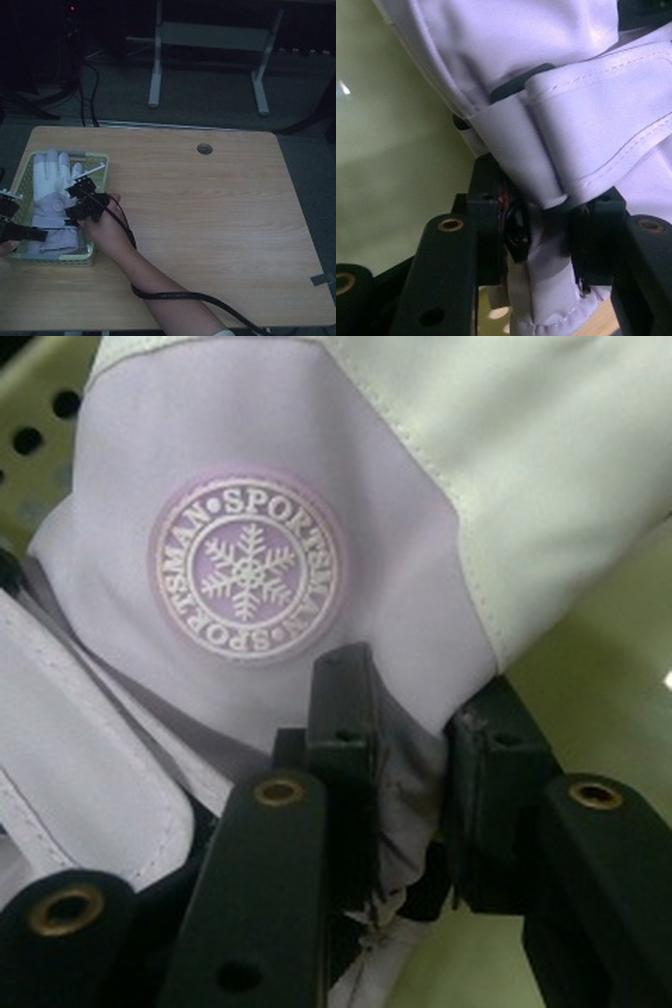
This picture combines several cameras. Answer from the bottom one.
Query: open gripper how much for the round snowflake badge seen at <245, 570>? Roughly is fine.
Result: 0.03 m
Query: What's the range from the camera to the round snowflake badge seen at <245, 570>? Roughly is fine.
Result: 0.09 m
